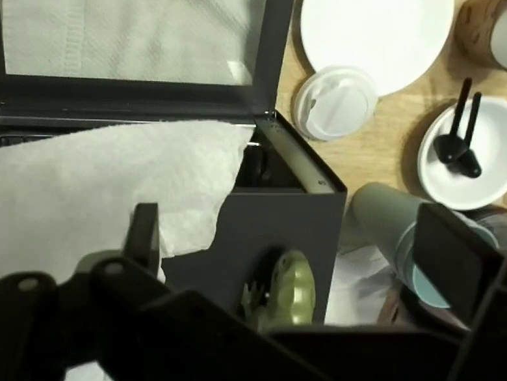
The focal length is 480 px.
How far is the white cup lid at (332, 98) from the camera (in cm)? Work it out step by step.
True size ≈ 8.0 cm
Opposite edges: (319, 71), (350, 134)
Apparent size = √((350 - 319)² + (134 - 71)²) = 70 px
Depth = focal length × true size / apparent size = 480 × 8.0 / 70 = 54.9 cm
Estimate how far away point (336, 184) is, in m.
0.364
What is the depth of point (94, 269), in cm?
11.4
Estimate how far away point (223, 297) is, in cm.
36.0
